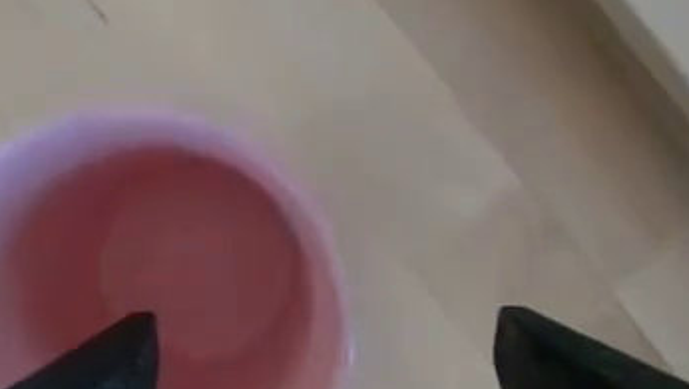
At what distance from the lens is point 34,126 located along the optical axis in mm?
208

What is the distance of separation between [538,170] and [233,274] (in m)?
0.10

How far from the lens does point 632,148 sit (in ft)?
0.72

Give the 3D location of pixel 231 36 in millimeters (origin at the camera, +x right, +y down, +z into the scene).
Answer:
(-37, -51, 211)

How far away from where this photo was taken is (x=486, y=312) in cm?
22.1

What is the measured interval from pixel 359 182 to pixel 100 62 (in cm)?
9.5

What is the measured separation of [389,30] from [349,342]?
103 millimetres

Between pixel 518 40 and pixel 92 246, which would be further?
pixel 518 40

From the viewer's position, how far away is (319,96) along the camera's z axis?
0.702 ft

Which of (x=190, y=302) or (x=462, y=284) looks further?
(x=462, y=284)

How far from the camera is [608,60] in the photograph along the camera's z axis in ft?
0.72

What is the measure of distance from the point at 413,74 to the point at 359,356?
95 millimetres

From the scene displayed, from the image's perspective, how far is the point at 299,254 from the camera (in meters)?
0.21

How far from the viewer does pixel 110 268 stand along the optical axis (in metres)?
0.19

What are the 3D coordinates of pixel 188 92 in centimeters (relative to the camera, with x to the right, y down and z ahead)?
(-5.2, -3.4, 21.1)

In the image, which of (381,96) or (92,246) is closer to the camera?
(92,246)

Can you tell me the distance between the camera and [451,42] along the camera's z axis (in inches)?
8.49
